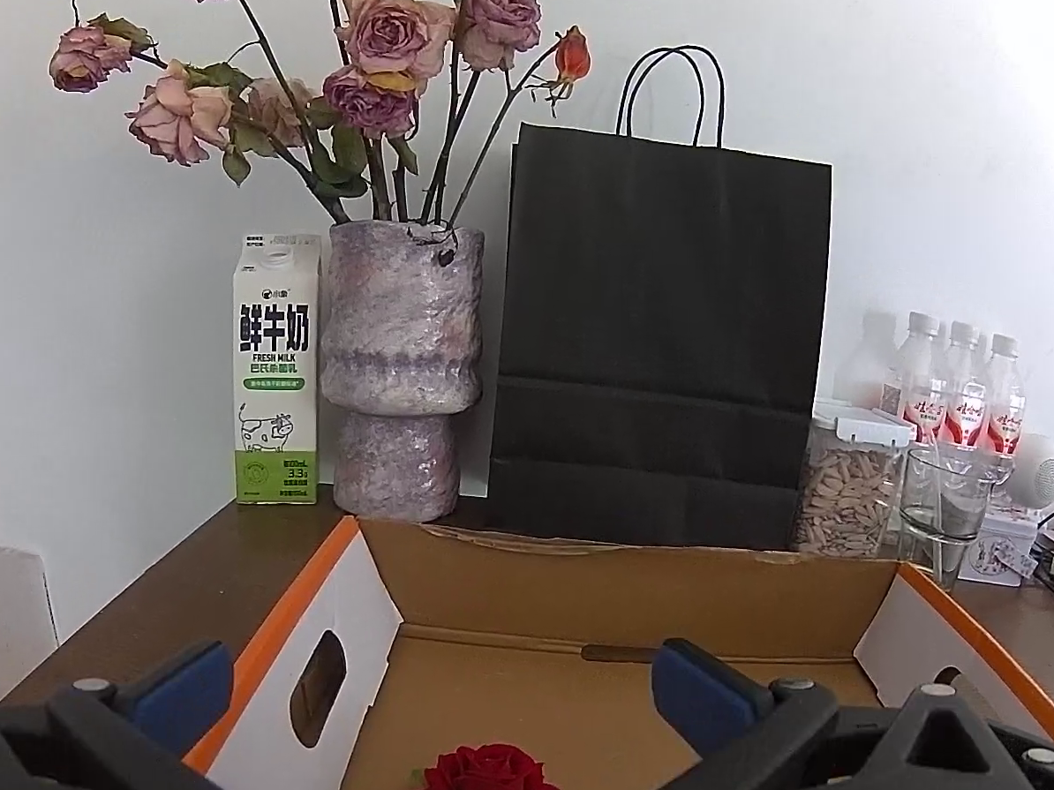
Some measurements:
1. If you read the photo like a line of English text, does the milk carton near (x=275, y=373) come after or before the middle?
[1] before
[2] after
[1]
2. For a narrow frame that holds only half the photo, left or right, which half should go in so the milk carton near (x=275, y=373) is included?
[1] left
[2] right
[1]
